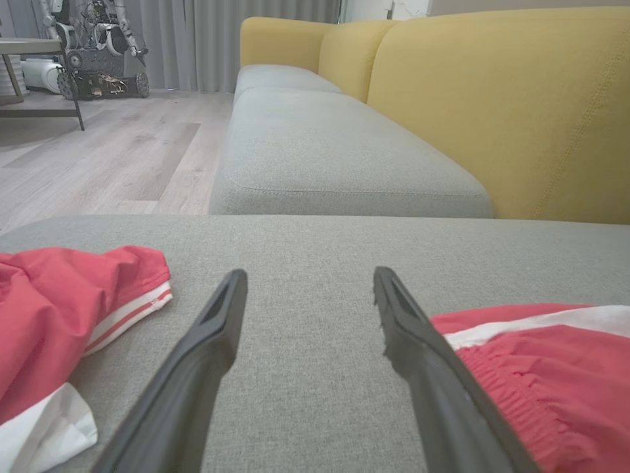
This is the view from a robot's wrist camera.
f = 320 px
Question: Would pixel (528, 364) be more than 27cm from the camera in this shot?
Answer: nope

